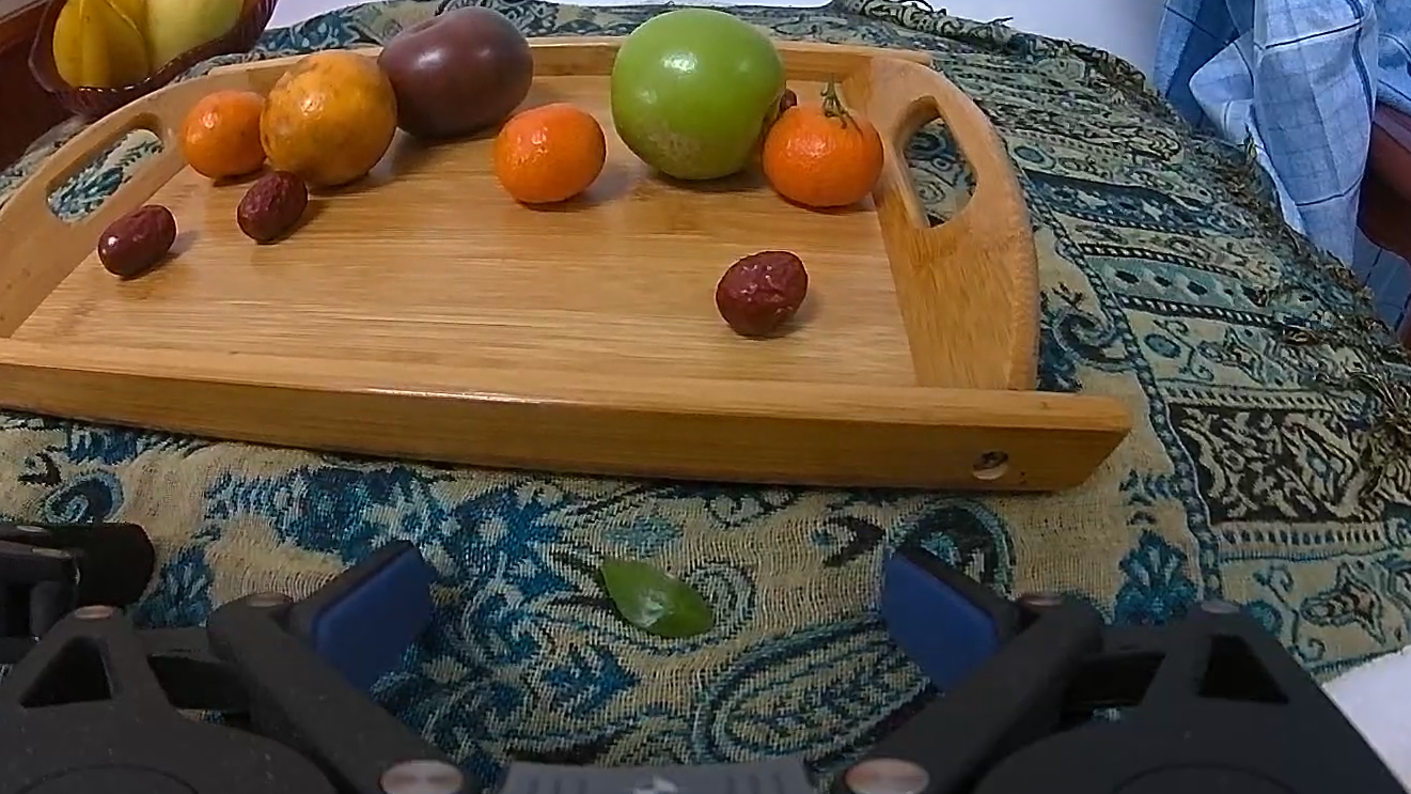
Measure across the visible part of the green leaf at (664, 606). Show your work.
Physical span ≈ 2.6 cm
Edge pixels: (598, 574), (709, 629)
Span in pixels = sqrt((709 - 598)^2 + (629 - 574)^2) = 124 px
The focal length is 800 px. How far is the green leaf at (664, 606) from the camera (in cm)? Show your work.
Depth = focal length * physical span / span in pixels = 800 * 2.6 / 124 = 16.8 cm
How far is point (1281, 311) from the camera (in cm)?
23.4
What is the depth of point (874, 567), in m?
0.160
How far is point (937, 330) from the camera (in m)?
0.195
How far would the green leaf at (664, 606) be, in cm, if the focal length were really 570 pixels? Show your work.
Depth = focal length * physical span / span in pixels = 570 * 2.6 / 124 = 12.0 cm
